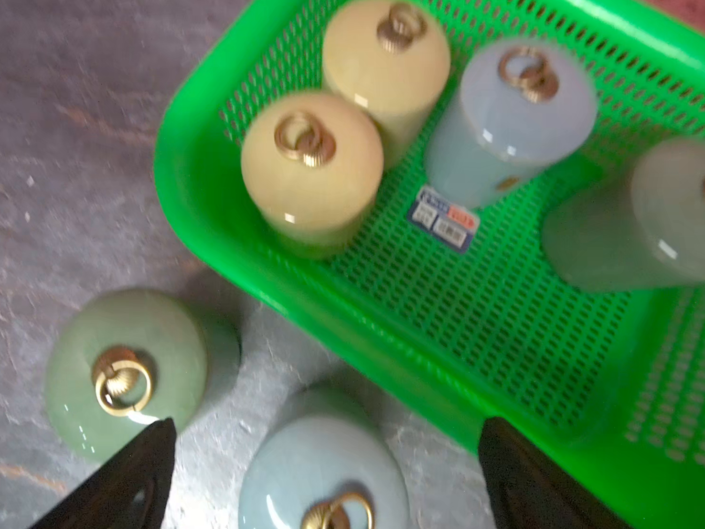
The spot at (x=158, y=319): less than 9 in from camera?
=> Yep
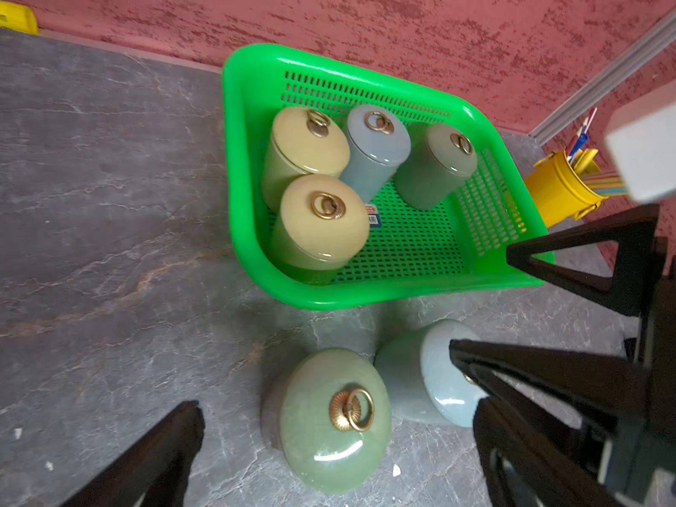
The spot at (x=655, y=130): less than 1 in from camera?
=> Nope
